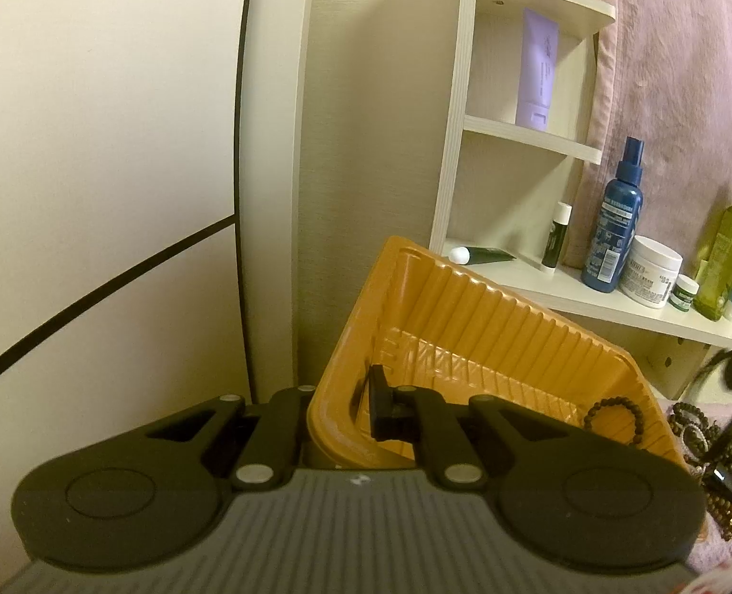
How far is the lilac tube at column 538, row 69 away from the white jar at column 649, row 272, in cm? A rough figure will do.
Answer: 22 cm
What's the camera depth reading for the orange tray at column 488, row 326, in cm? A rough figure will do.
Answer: 27 cm
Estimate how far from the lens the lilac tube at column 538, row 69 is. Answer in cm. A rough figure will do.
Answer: 22 cm
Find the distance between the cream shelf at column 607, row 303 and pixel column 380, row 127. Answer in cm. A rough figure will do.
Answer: 29 cm
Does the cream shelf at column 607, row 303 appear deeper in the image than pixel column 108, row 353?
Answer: yes
